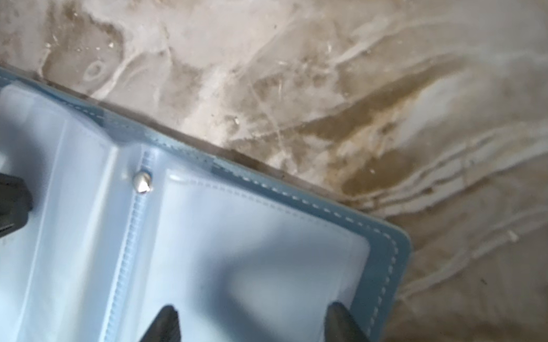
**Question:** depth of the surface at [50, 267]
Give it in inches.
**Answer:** About 4.6 inches.

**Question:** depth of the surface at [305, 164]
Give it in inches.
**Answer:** About 4.0 inches.

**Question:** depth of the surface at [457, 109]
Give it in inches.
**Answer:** About 3.5 inches.

